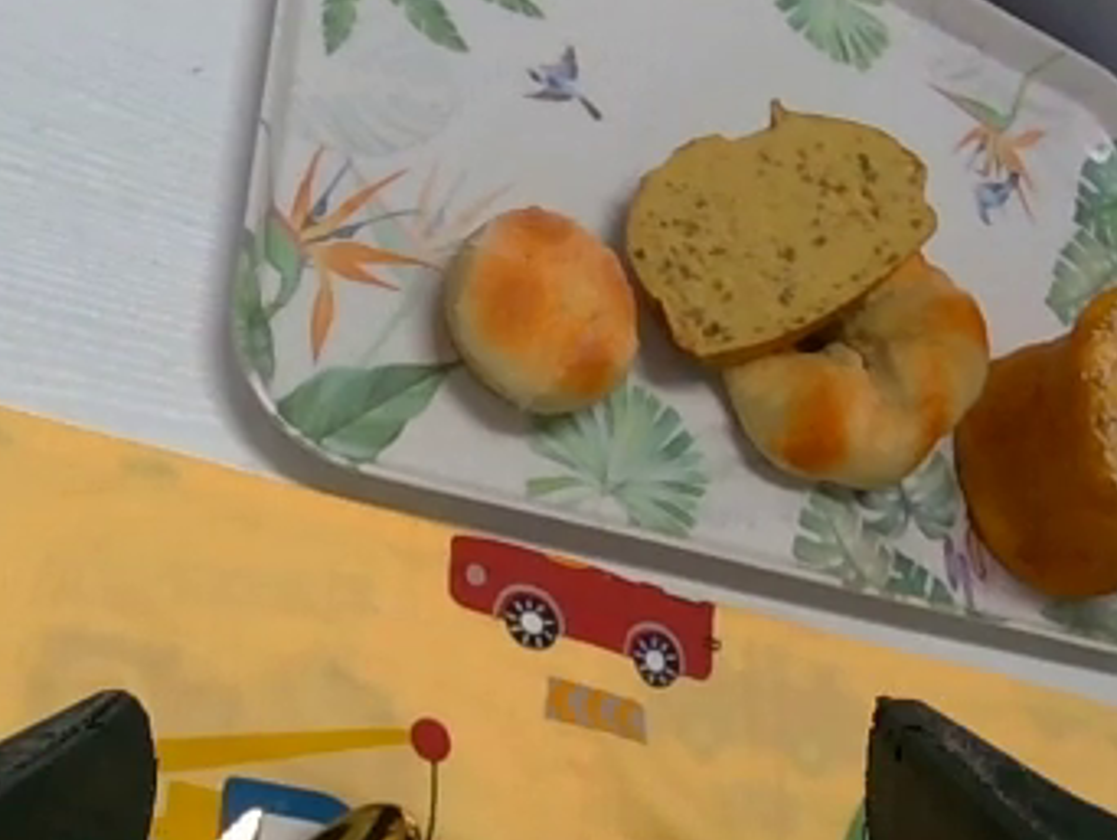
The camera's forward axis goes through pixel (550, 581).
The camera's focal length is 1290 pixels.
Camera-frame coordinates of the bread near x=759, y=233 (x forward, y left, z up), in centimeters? 45.1, -7.4, 12.2
